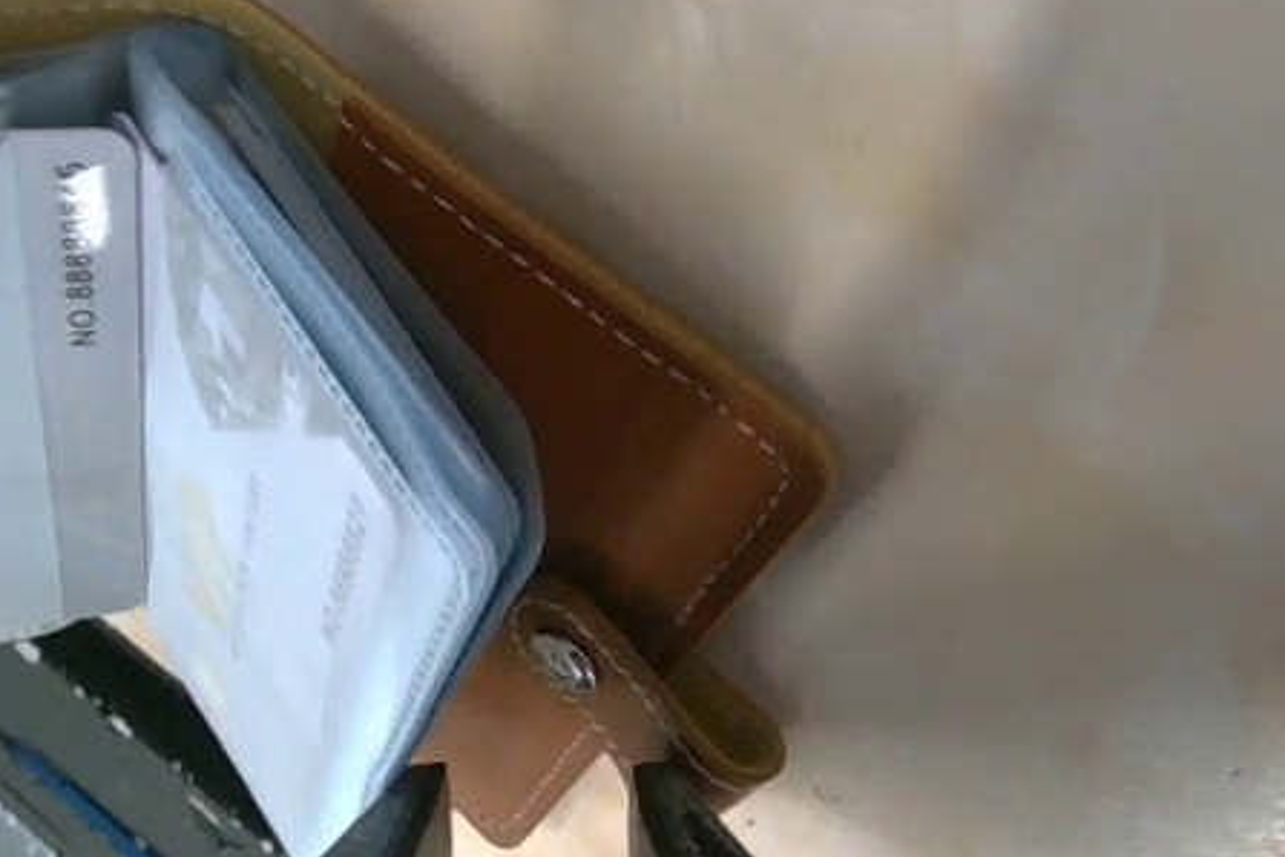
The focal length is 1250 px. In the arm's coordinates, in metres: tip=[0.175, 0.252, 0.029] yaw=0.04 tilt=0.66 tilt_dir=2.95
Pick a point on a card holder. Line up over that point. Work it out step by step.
Card holder: pixel (685, 464)
Where the gripper would land: (573, 753)
Offset right in the image ≈ 0.011 m
Offset up in the image ≈ 0.047 m
Image right, in the arm's axes = (cos(yaw), sin(yaw)) = (cos(0.04), sin(0.04)) = (0.999, 0.040)
Image up, in the arm's axes = (-sin(yaw), cos(yaw)) = (-0.040, 0.999)
Move = offset right · image right + offset up · image up = 0.011 · (0.999, 0.040) + 0.047 · (-0.040, 0.999) = (0.009, 0.047) m
Goal = tip + move = (0.175, 0.252) + (0.009, 0.047) = (0.184, 0.299) m
Length of the move = √(0.009² + 0.047²) = 0.048 m
Lined up before moving (within 0.02 m)? 0.048 ≥ 0.02, so no
